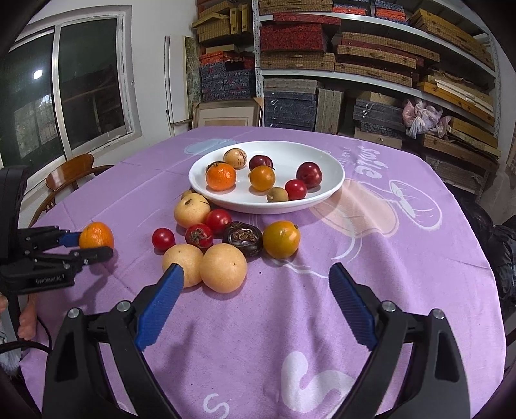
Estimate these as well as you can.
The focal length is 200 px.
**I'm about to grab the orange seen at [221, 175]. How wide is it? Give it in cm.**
4.6 centimeters

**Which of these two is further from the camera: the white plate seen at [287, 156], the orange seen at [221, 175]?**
the white plate

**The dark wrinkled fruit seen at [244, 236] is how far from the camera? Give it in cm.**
20.4 centimeters

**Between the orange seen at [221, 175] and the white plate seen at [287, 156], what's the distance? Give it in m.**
0.177 meters

